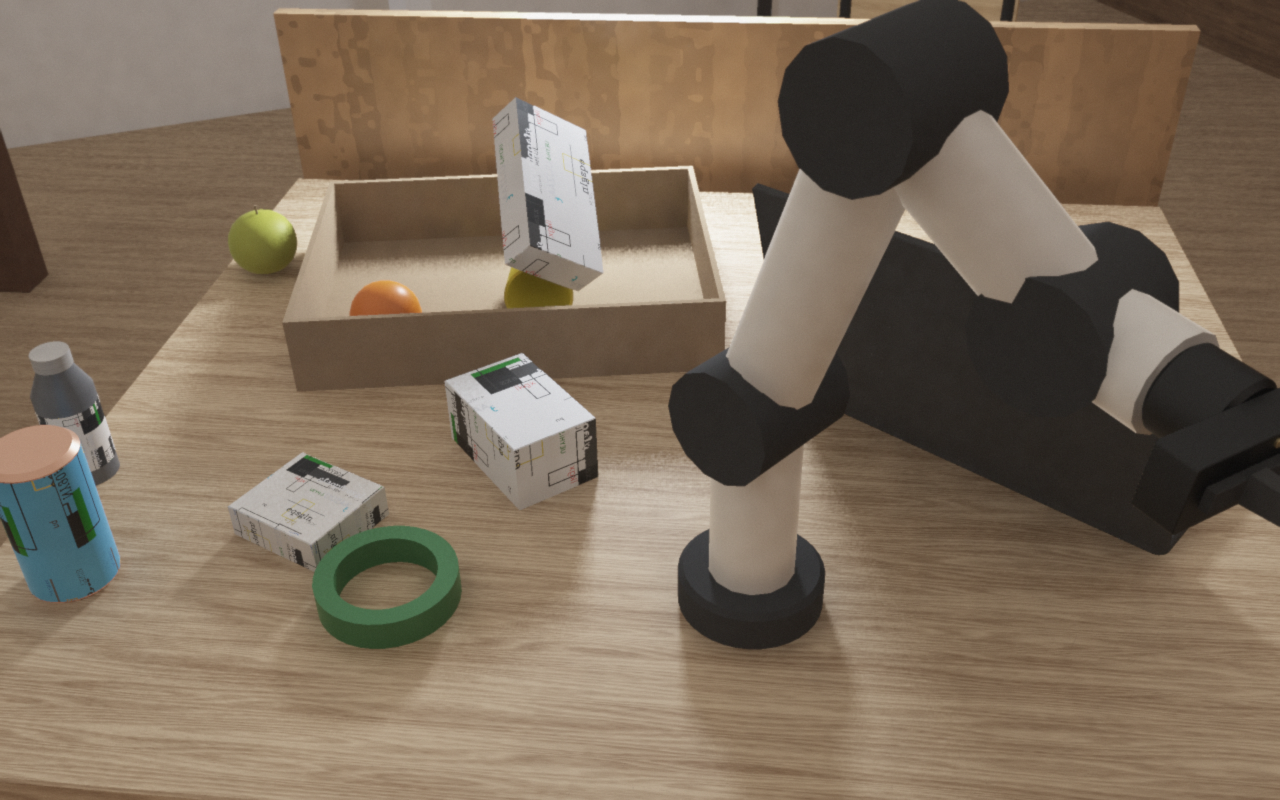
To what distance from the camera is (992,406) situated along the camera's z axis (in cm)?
94.7

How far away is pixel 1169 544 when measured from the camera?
0.924 m

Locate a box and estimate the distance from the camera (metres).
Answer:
(308, 510), 0.949 metres

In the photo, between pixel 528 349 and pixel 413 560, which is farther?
pixel 528 349

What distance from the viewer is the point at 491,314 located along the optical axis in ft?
3.625

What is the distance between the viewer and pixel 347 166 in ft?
5.124

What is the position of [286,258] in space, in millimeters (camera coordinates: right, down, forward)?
(-378, -151, 1307)

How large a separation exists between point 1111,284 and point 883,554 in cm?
35.7

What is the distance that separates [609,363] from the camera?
45.02 inches

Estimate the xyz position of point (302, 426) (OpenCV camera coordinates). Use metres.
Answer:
(-0.301, 0.024, 1.092)

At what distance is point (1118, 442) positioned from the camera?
0.879m

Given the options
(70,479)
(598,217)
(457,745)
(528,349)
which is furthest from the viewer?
(598,217)

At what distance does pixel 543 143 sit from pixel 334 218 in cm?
28.1

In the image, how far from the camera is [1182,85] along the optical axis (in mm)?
1386

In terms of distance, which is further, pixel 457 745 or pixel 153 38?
pixel 153 38

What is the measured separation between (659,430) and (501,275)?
1.070ft

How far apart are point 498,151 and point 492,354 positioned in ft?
0.690

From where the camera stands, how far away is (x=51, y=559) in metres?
0.882
